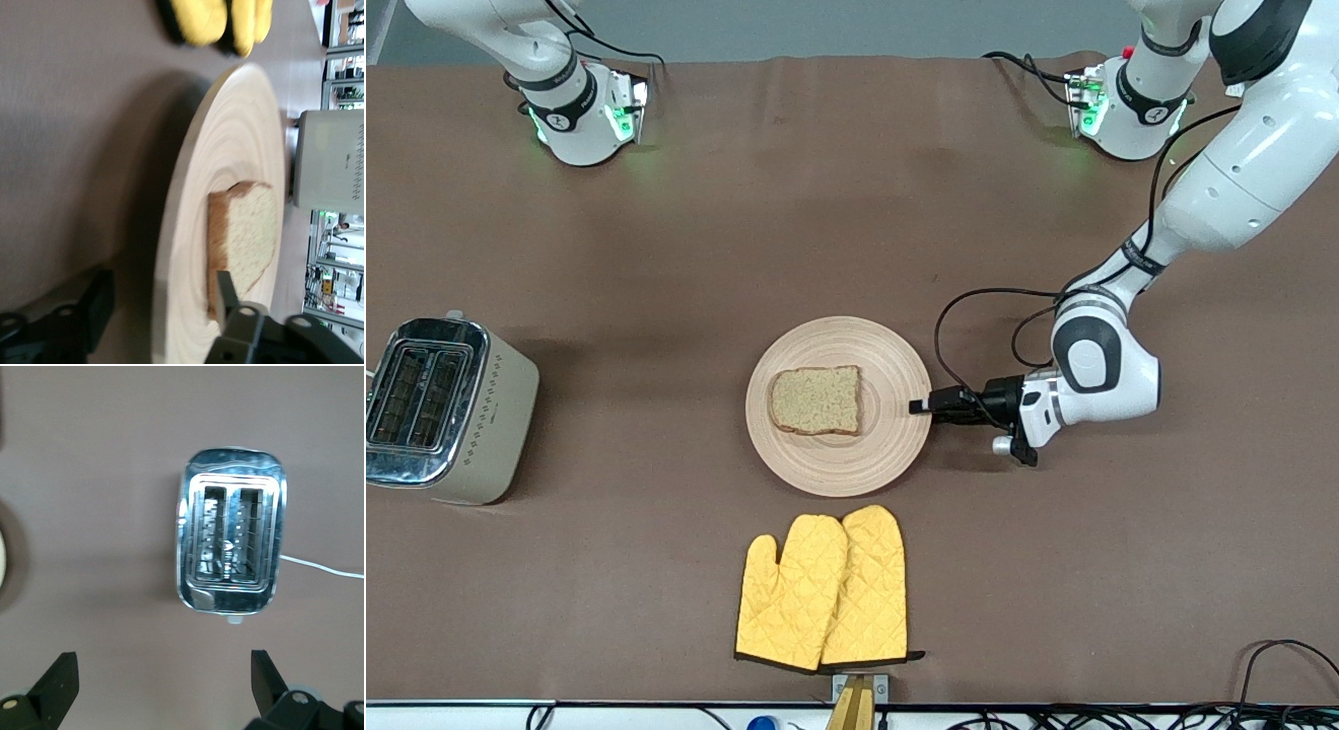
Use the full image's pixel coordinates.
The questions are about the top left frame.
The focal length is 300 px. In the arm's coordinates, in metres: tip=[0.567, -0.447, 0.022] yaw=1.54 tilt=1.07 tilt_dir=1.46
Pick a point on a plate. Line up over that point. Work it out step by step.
Plate: at (196, 227)
Where the gripper would land: (122, 284)
Gap right in the image ≈ 0.074 m
Gap up in the image ≈ 0.017 m
Image right, in the arm's axes = (cos(yaw), sin(yaw)) = (cos(1.54), sin(1.54)) = (0.031, 1.000)
Image up, in the arm's axes = (-sin(yaw), cos(yaw)) = (-1.000, 0.031)
Move = gap right × image right + gap up × image up = 0.074 × (0.031, 1.000) + 0.017 × (-1.000, 0.031) = (-0.015, 0.075) m
New position = tip + move = (0.567, -0.447) + (-0.015, 0.075) = (0.552, -0.372) m
Length of the move = √((-0.015)² + 0.075²) = 0.076 m
Already lined up (within 0.02 m)? 0.076 ≥ 0.02, so no
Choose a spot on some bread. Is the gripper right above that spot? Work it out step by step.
Bread: at (249, 239)
Where the gripper would land: (122, 284)
Gap right in the image ≈ 0.149 m
Gap up in the image ≈ -0.012 m (measured in the arm's xy plane; from this camera angle, the point appears above the landing spot)
Image right, in the arm's axes = (cos(yaw), sin(yaw)) = (cos(1.54), sin(1.54)) = (0.031, 1.000)
Image up, in the arm's axes = (-sin(yaw), cos(yaw)) = (-1.000, 0.031)
Move = gap right × image right + gap up × image up = 0.149 × (0.031, 1.000) + (-0.012) × (-1.000, 0.031) = (0.017, 0.149) m
New position = tip + move = (0.567, -0.447) + (0.017, 0.149) = (0.584, -0.298) m
Length of the move = √(0.017² + 0.149²) = 0.150 m
Lined up (within 0.02 m)? 0.150 ≥ 0.02, so no
